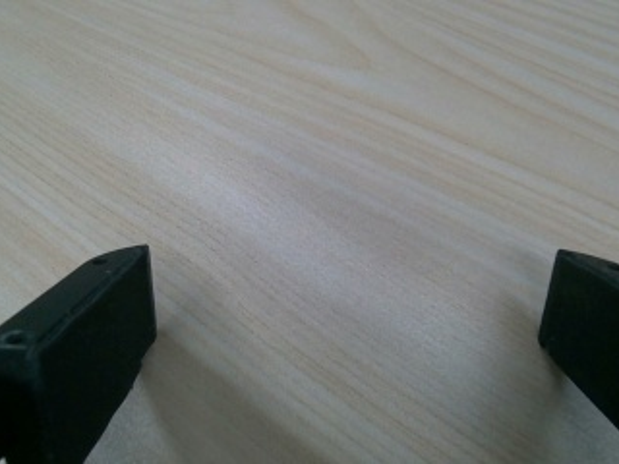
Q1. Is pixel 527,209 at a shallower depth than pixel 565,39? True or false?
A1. true

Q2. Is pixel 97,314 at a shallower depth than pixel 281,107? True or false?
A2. true

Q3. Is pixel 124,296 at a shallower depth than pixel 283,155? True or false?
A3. true

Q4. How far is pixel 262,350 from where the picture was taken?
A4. about 9.9 cm

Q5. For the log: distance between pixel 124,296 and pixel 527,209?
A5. about 10.4 cm

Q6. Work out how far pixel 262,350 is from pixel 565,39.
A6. about 14.8 cm

